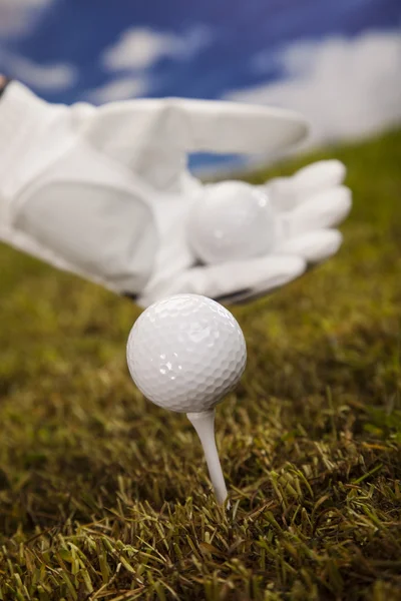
The segment joining the point at column 262, row 361 and the golf tee at column 210, row 450 has a length of 0.154 meters.
The camera sees the golf tee at column 210, row 450 at a depth of 0.300 meters.
The image puts the white golf ball at column 185, row 353 at a depth of 0.292 meters.
